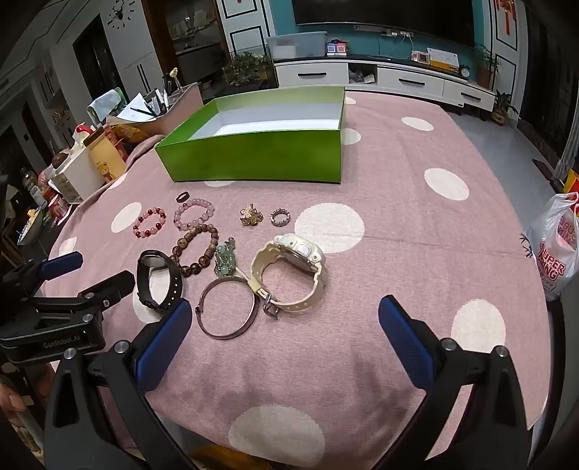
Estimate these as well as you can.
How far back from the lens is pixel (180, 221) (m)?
0.275 meters
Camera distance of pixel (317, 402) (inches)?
5.1 inches
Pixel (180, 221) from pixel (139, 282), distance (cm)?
10.3 centimeters
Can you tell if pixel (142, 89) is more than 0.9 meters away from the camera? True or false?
True
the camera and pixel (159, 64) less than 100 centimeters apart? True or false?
False
